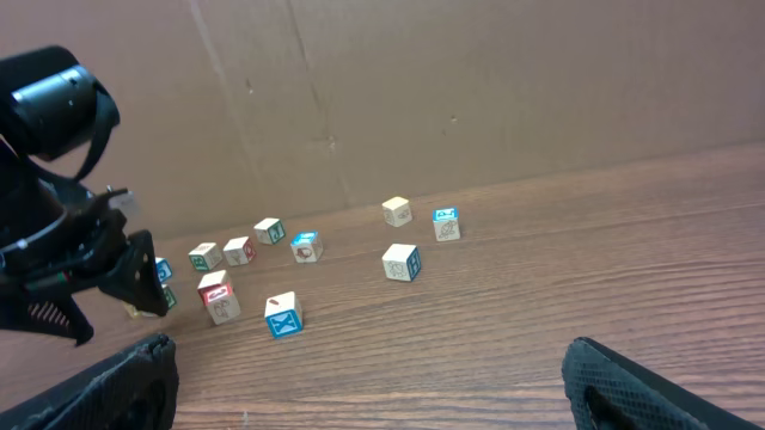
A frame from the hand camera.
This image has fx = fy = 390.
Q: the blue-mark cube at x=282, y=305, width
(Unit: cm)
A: approximately 3.7 centimeters
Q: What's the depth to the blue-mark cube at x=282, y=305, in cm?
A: approximately 39.8 centimeters
